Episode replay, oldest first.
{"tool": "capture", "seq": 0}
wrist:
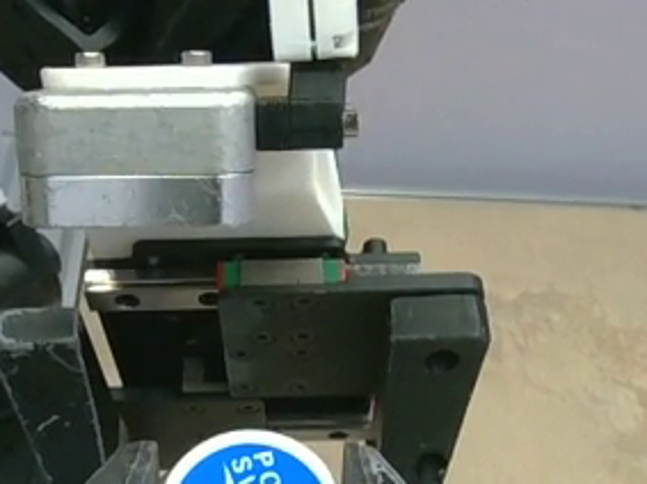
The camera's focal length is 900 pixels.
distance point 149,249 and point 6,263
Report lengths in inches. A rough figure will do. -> 12 in.
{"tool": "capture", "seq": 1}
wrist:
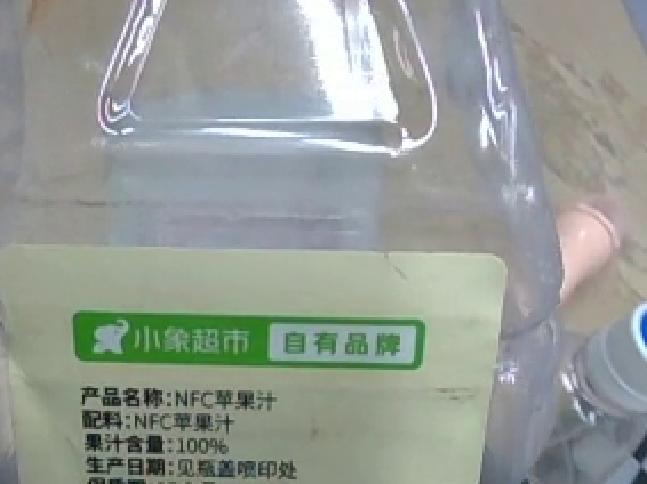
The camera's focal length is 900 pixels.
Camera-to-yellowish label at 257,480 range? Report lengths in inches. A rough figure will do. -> 4 in.
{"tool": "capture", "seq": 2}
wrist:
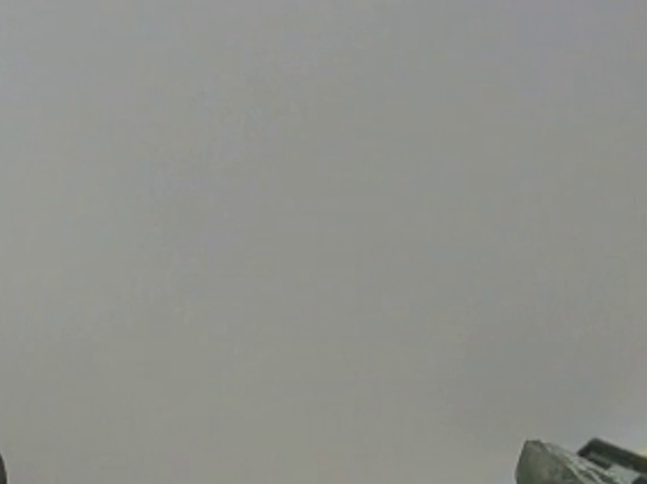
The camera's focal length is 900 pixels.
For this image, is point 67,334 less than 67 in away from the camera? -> Yes.
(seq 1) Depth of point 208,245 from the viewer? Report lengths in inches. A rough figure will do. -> 4 in.
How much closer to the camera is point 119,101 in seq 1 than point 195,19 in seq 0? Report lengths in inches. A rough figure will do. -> 6 in.
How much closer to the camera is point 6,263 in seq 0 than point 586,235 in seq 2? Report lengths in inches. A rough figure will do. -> 10 in.
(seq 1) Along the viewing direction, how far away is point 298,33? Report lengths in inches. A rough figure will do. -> 4 in.
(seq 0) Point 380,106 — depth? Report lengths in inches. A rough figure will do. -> 32 in.
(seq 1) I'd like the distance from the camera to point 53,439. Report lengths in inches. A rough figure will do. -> 4 in.
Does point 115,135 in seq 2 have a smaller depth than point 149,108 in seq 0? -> No.
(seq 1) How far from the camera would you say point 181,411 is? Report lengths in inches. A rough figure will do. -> 4 in.
